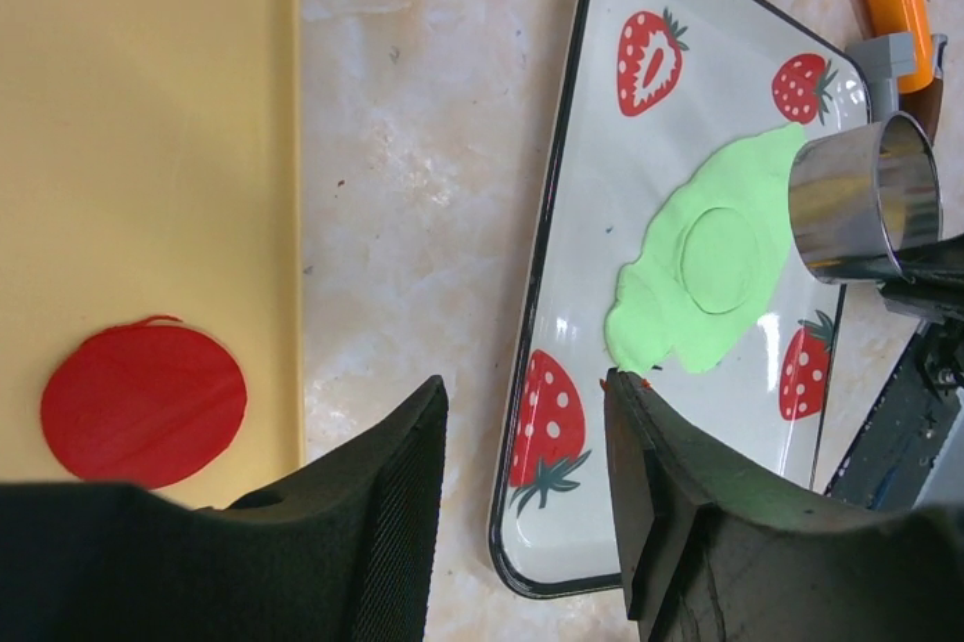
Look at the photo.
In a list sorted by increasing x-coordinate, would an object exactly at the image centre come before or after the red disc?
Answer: after
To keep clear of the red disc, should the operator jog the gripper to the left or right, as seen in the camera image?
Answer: right
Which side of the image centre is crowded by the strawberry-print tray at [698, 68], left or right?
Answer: right
